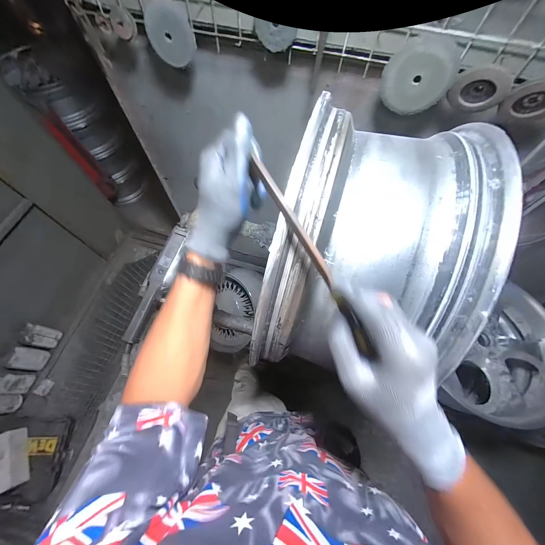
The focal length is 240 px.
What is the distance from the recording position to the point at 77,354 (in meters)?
1.259

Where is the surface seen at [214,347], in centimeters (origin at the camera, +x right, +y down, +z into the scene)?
(-26.7, 34.9, 109.7)

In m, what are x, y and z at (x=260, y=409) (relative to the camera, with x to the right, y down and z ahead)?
(-0.029, 0.339, 0.583)

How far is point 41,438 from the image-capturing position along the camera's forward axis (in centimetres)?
100.7

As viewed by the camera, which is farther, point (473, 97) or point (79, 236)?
point (79, 236)

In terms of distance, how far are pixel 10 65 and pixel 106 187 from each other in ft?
1.794

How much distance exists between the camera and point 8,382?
100.0 centimetres

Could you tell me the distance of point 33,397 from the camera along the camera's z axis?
1093 mm

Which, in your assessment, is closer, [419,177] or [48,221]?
[419,177]

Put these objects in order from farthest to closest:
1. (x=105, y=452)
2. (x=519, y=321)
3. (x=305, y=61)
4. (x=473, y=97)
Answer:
(x=519, y=321)
(x=305, y=61)
(x=473, y=97)
(x=105, y=452)

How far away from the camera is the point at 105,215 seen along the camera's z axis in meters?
1.336

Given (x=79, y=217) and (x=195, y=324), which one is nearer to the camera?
(x=195, y=324)

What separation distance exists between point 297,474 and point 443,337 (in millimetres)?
233

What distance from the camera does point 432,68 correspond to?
0.439 m

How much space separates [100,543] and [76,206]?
1.436m

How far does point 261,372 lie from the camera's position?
112.4 centimetres

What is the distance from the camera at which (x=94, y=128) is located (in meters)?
1.238

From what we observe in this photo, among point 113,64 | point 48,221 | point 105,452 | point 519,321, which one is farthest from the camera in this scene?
point 48,221

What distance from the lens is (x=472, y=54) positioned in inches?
16.27

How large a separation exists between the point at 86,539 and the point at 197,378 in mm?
154

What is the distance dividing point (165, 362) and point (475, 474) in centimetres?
33.0

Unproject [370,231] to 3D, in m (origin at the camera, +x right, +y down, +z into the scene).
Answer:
(0.120, -0.051, 0.291)

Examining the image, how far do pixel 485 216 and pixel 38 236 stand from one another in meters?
1.485
